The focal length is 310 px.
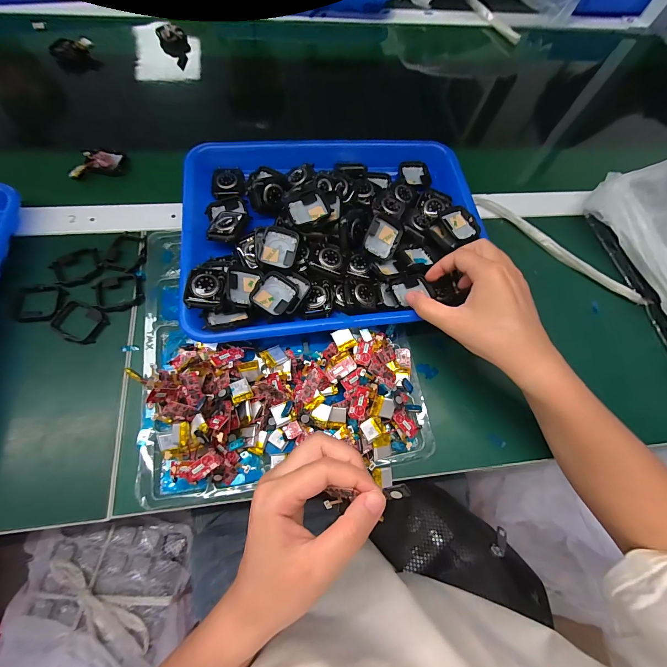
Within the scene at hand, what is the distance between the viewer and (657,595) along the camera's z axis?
0.22 meters

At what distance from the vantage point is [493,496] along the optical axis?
596 millimetres

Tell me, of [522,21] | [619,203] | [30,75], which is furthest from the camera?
[30,75]

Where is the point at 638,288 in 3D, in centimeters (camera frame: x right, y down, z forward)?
(35.8, -5.3, 36.5)

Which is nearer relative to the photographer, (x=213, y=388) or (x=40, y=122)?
(x=213, y=388)

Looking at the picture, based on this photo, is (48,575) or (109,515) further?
(48,575)

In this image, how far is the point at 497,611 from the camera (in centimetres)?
27.2

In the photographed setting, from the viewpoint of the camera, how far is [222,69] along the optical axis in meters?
0.88

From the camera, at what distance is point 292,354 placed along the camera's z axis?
304 millimetres

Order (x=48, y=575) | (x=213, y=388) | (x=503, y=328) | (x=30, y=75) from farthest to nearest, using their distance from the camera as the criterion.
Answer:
(x=30, y=75)
(x=48, y=575)
(x=213, y=388)
(x=503, y=328)

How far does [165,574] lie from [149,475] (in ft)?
1.96

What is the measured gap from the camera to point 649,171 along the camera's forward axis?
368mm

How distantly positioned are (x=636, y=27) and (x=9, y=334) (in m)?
1.10

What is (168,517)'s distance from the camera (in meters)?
0.70

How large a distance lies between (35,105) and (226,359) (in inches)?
57.79

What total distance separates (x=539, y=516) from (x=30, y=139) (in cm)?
183.9

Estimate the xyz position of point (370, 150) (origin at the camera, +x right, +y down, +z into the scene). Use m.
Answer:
(0.049, -0.242, 0.412)

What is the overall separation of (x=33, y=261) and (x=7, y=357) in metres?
0.10

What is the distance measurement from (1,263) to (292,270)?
0.29 m

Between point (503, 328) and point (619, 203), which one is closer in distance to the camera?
point (503, 328)

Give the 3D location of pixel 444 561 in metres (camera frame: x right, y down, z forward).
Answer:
(0.122, 0.253, 0.344)

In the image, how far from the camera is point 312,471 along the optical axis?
0.19 m

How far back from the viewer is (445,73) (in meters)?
0.67
